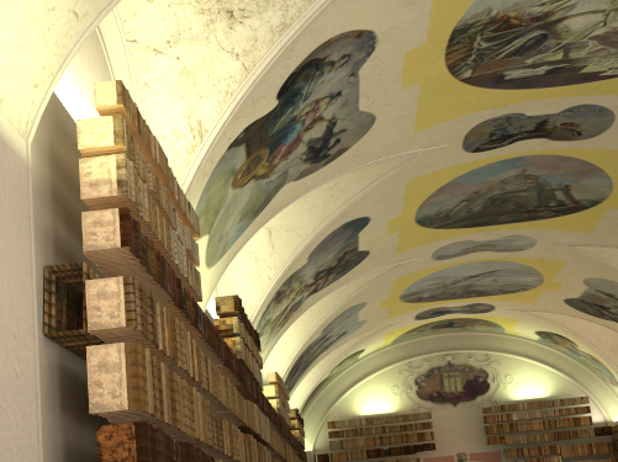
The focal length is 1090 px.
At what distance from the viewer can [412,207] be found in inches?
825

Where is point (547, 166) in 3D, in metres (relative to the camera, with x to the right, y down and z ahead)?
(4.32, -1.16, 20.12)

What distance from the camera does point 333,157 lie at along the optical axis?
15843 millimetres

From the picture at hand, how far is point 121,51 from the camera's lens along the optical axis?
36.4 ft

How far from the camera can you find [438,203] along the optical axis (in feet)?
70.0

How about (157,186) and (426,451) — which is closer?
(157,186)

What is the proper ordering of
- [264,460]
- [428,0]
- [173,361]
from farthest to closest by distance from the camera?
[264,460] → [428,0] → [173,361]

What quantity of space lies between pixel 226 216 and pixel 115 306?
654cm

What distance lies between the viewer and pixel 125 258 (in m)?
7.85

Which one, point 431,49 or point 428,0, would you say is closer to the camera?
point 428,0

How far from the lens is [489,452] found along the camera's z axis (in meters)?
35.9

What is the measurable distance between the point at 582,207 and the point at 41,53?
17.0 metres

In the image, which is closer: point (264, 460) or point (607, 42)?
point (607, 42)

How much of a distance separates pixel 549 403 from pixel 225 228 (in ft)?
77.6

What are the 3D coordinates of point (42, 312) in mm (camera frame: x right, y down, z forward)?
(-1845, 564, 7490)

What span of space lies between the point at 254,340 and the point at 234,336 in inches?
93.4

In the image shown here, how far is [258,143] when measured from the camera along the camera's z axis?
13.1 meters

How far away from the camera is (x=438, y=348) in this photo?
121ft

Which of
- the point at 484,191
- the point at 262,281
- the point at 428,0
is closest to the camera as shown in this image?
the point at 428,0

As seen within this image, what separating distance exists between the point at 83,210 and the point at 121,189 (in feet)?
5.24

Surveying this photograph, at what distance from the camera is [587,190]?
2142cm

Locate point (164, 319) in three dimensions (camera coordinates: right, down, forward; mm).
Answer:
(-1165, 717, 8769)

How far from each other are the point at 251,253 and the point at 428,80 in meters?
5.41
